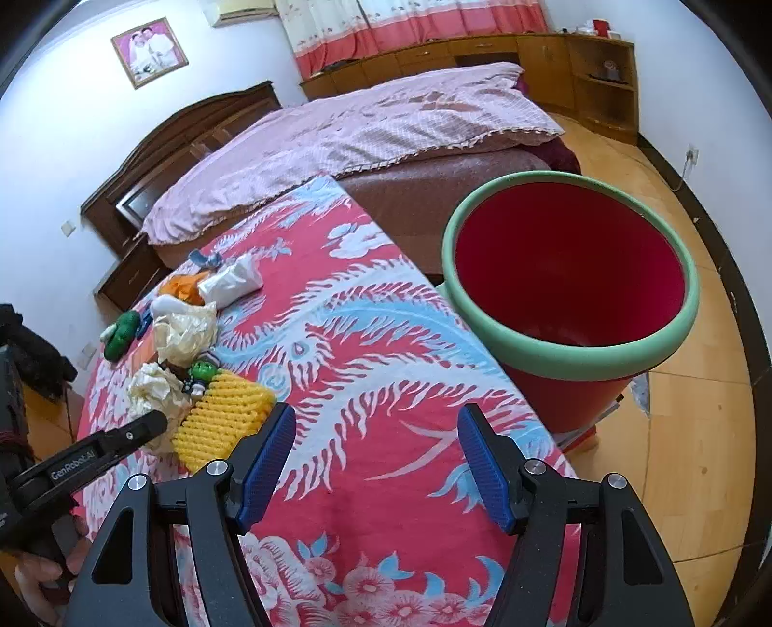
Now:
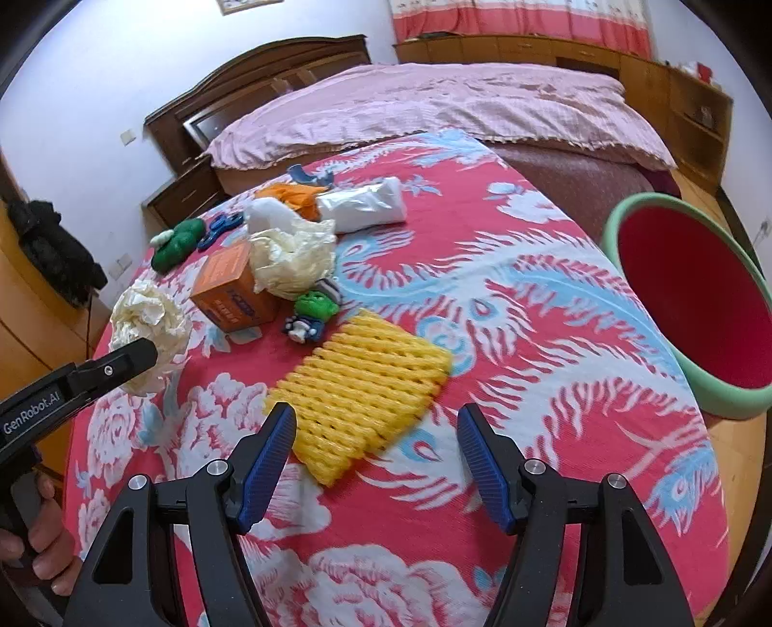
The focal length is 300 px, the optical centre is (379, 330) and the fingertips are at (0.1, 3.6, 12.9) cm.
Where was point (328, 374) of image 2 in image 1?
[202, 417]
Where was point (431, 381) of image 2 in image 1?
[256, 411]
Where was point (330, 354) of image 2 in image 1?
[204, 404]
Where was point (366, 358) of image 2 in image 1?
[221, 403]
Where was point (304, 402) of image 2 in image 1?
[191, 438]
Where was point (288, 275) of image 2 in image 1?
[177, 353]
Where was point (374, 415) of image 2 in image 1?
[225, 440]
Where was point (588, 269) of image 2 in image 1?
[392, 287]
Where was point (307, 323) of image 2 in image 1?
[201, 384]
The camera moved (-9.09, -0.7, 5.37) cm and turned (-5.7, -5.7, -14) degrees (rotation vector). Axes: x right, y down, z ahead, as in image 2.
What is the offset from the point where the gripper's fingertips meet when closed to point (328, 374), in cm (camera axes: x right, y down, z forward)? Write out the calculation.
Same point in image 1: (202, 417)
Lens distortion: too large to triangulate
Depth by eye ≈ 14.0 cm
Right of the camera = (x − centre x) × depth ÷ focal length = (328 − 379) × 14.0 ÷ 300 = -2.4 cm
Down from the camera = (y − centre y) × depth ÷ focal length = (374 − 330) × 14.0 ÷ 300 = 2.1 cm
Offset = (right, down, depth) − fingertips = (-2.4, 2.1, 14.0) − (0.1, 3.6, 12.9) = (-2.5, -1.5, 1.1) cm
Between the fingers? maybe
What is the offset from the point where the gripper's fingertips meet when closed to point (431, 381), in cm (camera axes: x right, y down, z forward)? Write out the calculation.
Same point in image 1: (256, 411)
Lens distortion: too large to triangulate
Depth by eye ≈ 13.0 cm
Right of the camera = (x − centre x) × depth ÷ focal length = (431 − 379) × 13.0 ÷ 300 = 2.3 cm
Down from the camera = (y − centre y) × depth ÷ focal length = (381 − 330) × 13.0 ÷ 300 = 2.2 cm
Offset = (right, down, depth) − fingertips = (2.3, 2.2, 13.0) − (0.1, 3.6, 12.9) = (2.2, -1.4, 0.1) cm
Between the fingers? maybe
